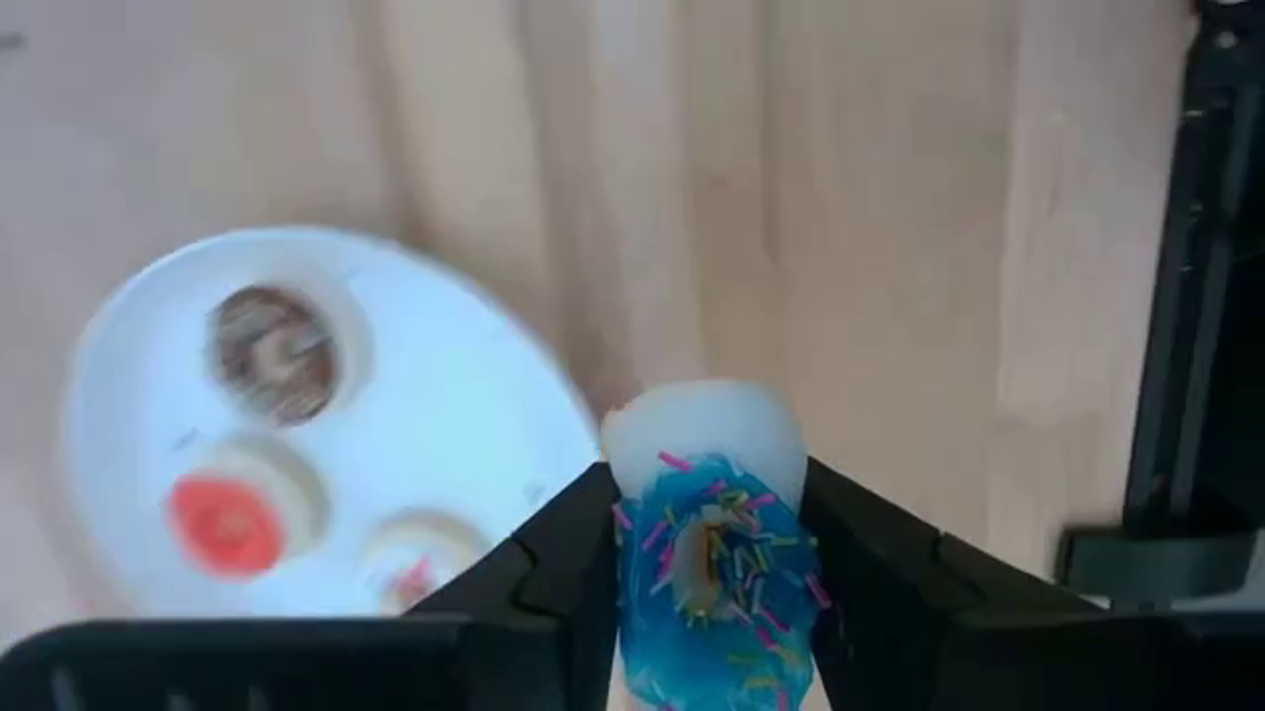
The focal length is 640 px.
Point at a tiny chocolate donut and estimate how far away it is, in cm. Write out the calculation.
Pixel: (269, 334)
Edges: (224, 303), (325, 404)
Size in pixels = √((325 − 224)² + (404 − 303)²) = 143 px
True size ≈ 4.5 cm
Distance from the camera = focal length × true size / size in pixels = 640 × 4.5 / 143 = 20.1 cm
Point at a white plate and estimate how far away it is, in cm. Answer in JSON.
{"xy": [455, 433], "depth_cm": 22.4}
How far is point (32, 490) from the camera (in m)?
0.251
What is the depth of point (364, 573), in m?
0.234
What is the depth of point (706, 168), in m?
0.188
